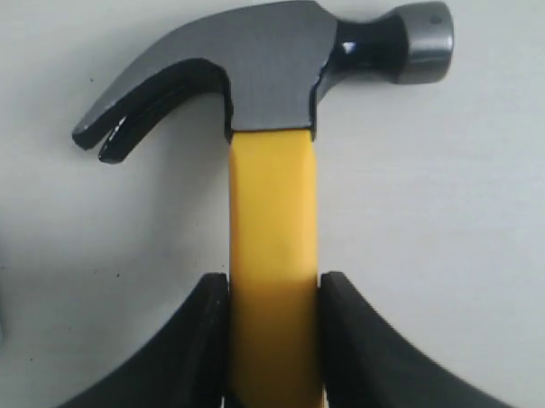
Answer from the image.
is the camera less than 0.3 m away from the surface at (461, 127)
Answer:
yes
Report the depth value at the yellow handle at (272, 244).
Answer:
0.11 m
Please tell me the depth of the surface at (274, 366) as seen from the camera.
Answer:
0.10 m
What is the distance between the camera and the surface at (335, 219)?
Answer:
0.16 m
